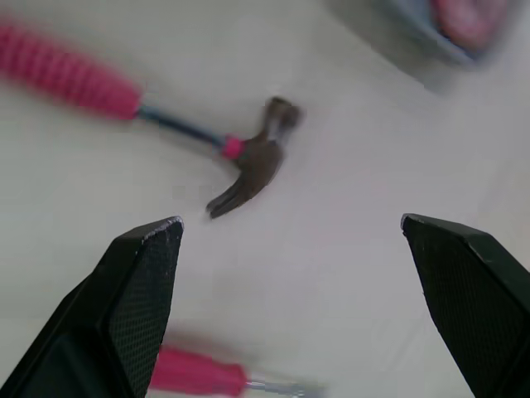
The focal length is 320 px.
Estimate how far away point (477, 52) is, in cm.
18.4
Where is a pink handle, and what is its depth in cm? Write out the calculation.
Location: (36, 61)
Edge pixels: (55, 96), (74, 53)
Span in the image = sqrt((74 - 55)^2 + (96 - 53)^2) = 47 px
Actual span ≈ 1.9 cm
Distance = focal length * actual span / span in the image = 320 * 1.9 / 47 = 12.9 cm
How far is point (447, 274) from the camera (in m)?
0.078
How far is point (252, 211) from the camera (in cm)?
18.3
